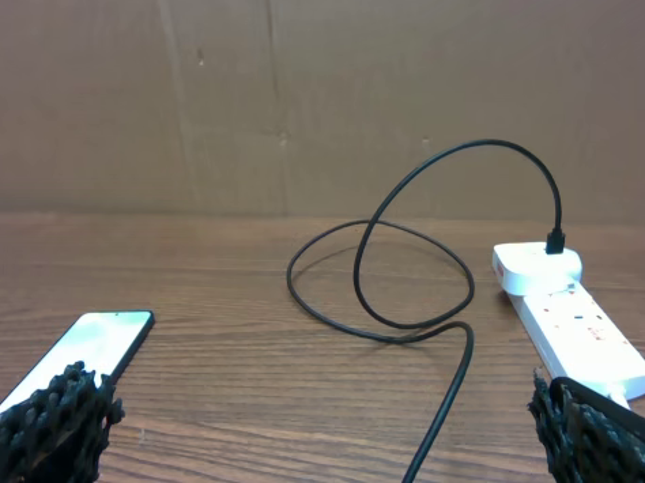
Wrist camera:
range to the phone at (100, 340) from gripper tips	0.367 metres.
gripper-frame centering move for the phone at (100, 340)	0.208 metres to the left; 0.177 metres down.
